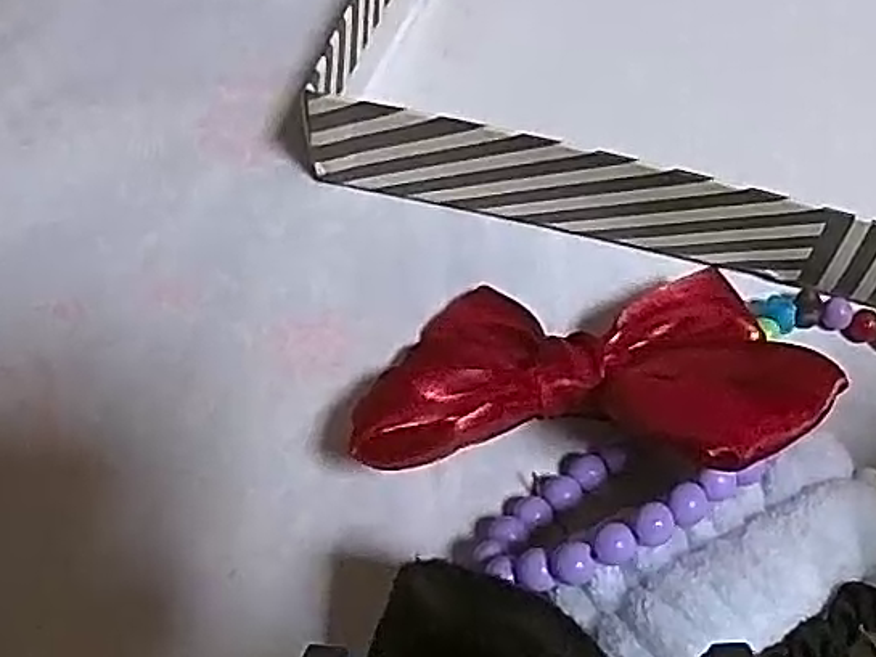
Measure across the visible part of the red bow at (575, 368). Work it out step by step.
Real span ≈ 10.4 cm
Endpoints: (390, 368), (840, 370)
Span in pixels = √((840 - 390)² + (370 - 368)²) = 450 px
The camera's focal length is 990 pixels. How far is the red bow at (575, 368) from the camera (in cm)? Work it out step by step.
Distance from the camera = focal length · real span / span in pixels = 990 · 10.4 / 450 = 22.9 cm
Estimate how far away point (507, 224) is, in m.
0.280
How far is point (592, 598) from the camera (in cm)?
20.0
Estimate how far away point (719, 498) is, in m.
0.208
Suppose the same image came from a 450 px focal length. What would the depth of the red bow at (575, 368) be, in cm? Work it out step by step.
Distance from the camera = focal length · real span / span in pixels = 450 · 10.4 / 450 = 10.4 cm
